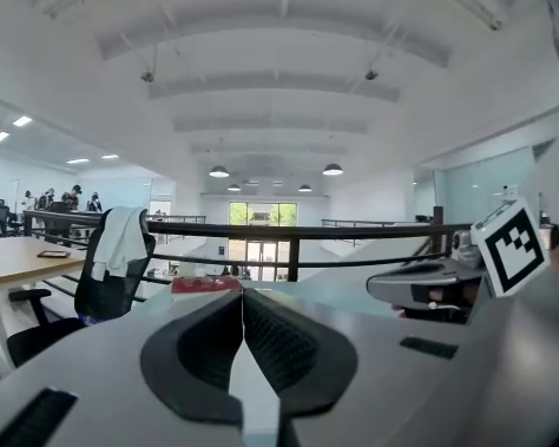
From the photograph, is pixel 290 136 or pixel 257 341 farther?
pixel 290 136

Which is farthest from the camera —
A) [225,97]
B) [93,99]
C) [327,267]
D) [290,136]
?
[290,136]

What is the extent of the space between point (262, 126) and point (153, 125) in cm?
280.5

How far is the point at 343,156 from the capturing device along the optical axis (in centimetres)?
592.9

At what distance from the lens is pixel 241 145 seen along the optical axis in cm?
522.7

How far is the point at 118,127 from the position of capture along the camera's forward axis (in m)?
2.084

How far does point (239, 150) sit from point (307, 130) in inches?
85.00

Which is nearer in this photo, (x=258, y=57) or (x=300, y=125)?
(x=258, y=57)

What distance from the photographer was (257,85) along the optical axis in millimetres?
2871

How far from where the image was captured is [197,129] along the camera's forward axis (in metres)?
4.128

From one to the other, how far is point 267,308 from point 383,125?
18.905 ft

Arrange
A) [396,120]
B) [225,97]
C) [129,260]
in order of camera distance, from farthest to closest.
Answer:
[396,120]
[225,97]
[129,260]

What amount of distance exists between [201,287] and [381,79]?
4.519 m

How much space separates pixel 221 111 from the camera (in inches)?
148.47

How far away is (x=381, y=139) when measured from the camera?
15.245 feet

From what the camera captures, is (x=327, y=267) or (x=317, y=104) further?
(x=317, y=104)

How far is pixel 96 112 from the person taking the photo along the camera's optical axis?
4.946ft

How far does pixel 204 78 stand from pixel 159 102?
134.4cm

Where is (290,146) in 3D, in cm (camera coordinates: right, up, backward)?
(42.1, 246.3, -547.2)

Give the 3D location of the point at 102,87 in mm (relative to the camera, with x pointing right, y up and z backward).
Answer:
(-2736, 2166, -1438)

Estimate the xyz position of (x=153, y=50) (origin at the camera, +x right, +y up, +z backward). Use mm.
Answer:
(-1756, 2621, -1484)

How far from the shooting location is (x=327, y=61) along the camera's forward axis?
246.9cm

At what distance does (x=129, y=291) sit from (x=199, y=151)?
5.523 m
